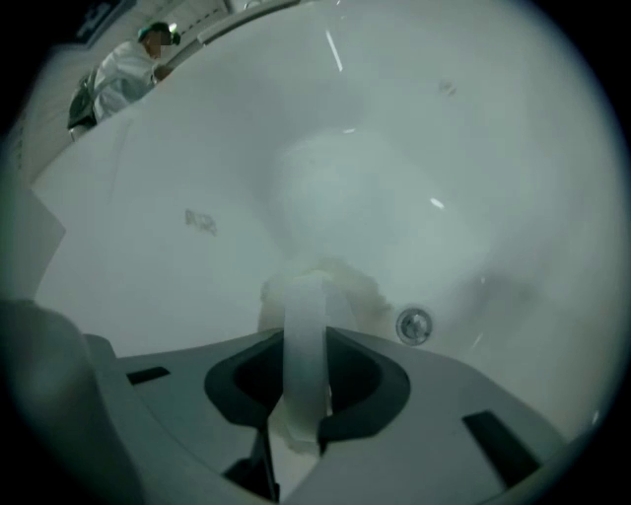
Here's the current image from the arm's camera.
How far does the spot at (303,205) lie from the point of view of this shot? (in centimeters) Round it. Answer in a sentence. The camera sees the spot at (303,205) at a depth of 45 cm.
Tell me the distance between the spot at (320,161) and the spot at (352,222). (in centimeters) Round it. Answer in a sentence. A straight line from the spot at (320,161) to the spot at (352,222) would be 25 cm long.
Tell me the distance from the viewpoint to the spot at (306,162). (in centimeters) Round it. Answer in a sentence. The camera is separated from the spot at (306,162) by 47 cm.
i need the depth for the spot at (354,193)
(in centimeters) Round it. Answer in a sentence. Measured from the camera, the spot at (354,193) is 43 cm away.
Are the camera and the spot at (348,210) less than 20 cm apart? no
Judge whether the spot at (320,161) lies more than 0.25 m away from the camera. yes
